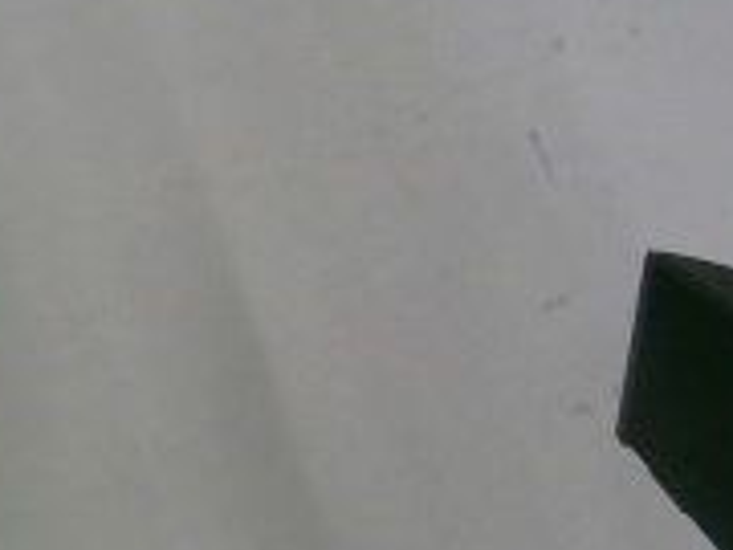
What is the distance between the spot at (x=596, y=535) and the spot at (x=470, y=499), measured point to point in centimeters? Tell me briefly.
Straight line: 3.1 cm.
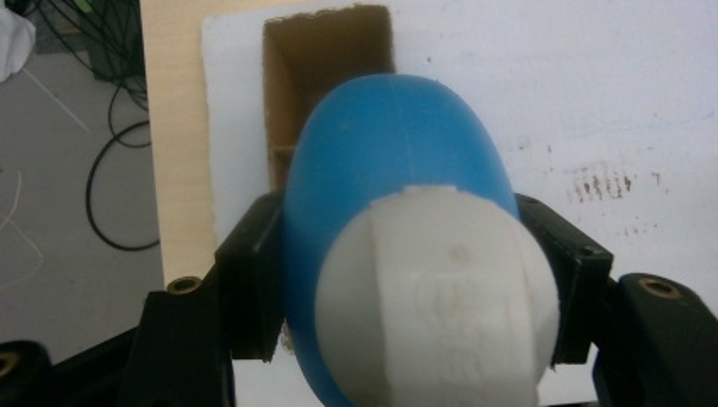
What is the distance between the spot at (x=627, y=199) and the spot at (x=635, y=177), measured point to point in centimeters? Tell me briefly.
Straight line: 2.7 cm.
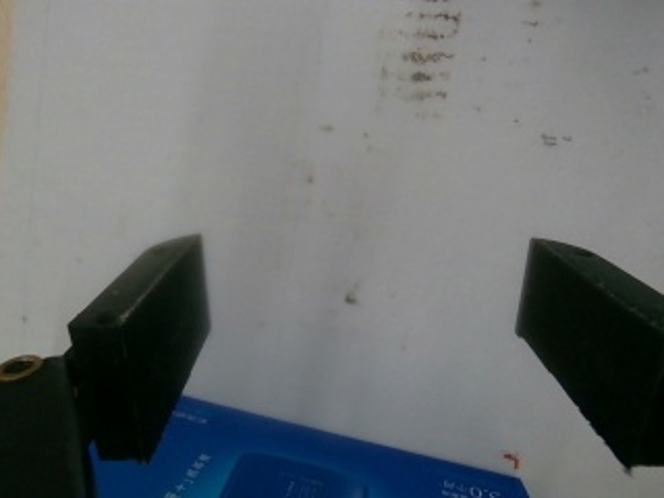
What is the distance between the spot at (x=573, y=206) and the spot at (x=144, y=357), measured point to point in centimeters? Tell me briefly.
Straight line: 24.9 cm.
